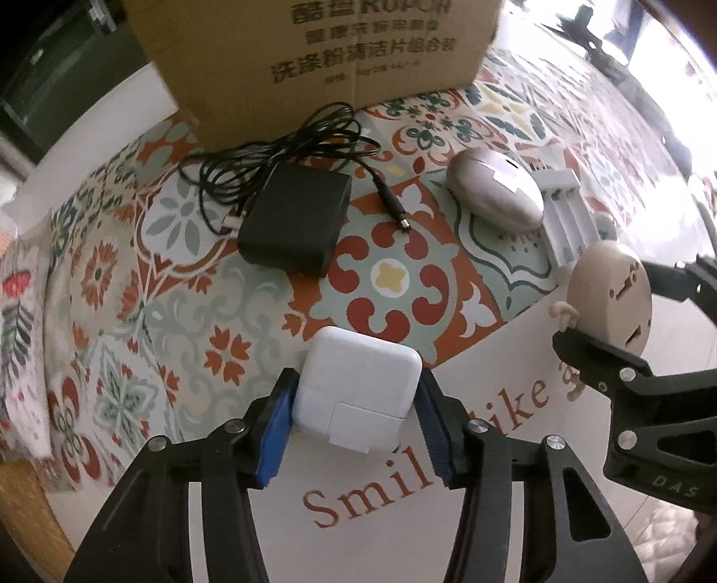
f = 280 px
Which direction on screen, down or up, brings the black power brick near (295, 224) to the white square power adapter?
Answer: down
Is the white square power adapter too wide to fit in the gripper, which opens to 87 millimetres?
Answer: nope
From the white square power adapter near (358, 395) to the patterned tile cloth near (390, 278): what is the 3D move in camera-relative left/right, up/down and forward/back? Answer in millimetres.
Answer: right by 16 millimetres / up by 46 millimetres / forward by 41 millimetres
